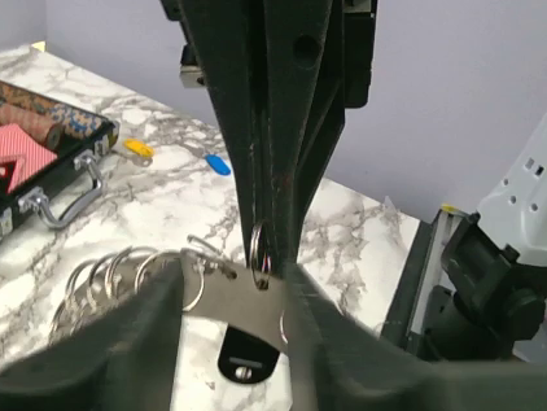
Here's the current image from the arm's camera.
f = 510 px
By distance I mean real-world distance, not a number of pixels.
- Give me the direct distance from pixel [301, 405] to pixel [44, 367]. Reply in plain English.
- In the real scene, pixel [301, 405] and pixel [44, 367] are separated by 2.1 inches, point to point.
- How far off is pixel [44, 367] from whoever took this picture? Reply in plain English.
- In this image, the depth of pixel [44, 367] is roughly 2.9 inches.
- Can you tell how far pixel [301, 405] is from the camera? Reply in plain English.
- The distance between the lens and pixel [301, 405] is 4.1 inches.
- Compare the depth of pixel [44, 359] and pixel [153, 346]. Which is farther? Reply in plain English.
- Ranking pixel [44, 359] and pixel [153, 346] by depth, the farther comes out as pixel [153, 346].
